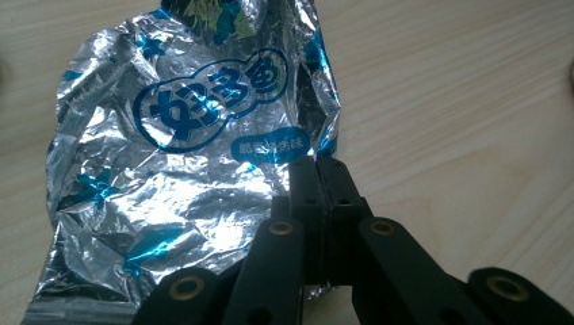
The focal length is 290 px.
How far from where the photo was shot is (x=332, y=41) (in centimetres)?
15.5

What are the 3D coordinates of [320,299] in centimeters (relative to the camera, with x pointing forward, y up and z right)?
(8.5, -4.0, 1.0)

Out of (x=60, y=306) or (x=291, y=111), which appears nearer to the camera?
(x=60, y=306)

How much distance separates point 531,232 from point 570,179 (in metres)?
0.038

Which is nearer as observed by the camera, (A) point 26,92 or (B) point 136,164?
(B) point 136,164

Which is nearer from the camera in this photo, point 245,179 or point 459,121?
point 245,179

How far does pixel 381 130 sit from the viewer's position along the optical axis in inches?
5.24

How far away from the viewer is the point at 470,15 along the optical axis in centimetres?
17.9

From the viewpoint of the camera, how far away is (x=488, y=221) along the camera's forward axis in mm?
120

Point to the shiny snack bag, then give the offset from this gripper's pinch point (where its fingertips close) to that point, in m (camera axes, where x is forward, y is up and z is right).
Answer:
(183, 168), offset (-0.020, 0.006, -0.043)

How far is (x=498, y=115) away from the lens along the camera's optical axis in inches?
5.73

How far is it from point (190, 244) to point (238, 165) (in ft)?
0.093

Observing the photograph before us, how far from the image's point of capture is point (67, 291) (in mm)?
75

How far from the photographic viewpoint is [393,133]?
0.437 feet

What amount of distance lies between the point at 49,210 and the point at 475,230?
152 mm

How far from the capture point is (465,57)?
16.1cm

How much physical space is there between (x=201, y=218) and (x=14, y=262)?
6.4cm

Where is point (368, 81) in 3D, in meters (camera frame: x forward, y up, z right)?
(0.145, 0.040, 0.040)
